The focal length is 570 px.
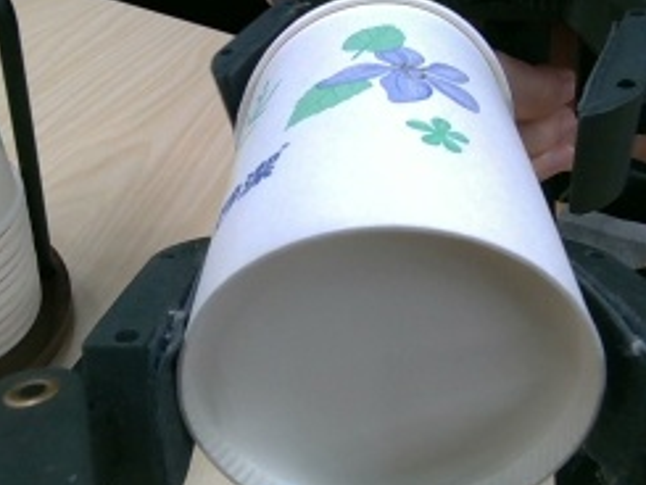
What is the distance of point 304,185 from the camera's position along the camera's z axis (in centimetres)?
6.3

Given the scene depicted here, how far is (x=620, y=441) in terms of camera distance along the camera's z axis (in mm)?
69

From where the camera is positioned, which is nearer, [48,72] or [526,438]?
[526,438]

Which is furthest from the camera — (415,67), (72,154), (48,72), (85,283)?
(48,72)

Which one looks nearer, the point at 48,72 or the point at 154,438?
the point at 154,438

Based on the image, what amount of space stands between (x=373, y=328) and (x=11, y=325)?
0.18 metres

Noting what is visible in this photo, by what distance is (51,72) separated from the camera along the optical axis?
38.0cm

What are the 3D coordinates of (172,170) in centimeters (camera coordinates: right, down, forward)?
(-8.6, -4.1, 32.5)

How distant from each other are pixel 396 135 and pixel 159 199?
0.831 feet

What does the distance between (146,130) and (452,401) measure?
0.32 meters

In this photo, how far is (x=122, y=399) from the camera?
0.07 m

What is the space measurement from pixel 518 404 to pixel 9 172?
0.572 feet

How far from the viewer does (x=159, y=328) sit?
0.07 meters

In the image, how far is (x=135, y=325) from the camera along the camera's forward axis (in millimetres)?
68

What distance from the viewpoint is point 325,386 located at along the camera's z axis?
6.6 cm

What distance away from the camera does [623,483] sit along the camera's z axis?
0.07 m

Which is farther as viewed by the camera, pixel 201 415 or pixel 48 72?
pixel 48 72

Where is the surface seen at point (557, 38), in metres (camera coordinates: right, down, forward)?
(0.075, -0.065, 0.182)

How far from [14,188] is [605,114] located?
6.76 inches

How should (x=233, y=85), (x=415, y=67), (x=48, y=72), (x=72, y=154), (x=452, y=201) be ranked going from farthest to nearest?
(x=48, y=72)
(x=72, y=154)
(x=233, y=85)
(x=415, y=67)
(x=452, y=201)

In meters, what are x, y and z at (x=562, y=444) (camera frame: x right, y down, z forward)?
(0.028, 0.024, 0.067)

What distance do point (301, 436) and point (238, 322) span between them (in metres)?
0.02

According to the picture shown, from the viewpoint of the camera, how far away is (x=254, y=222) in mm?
63
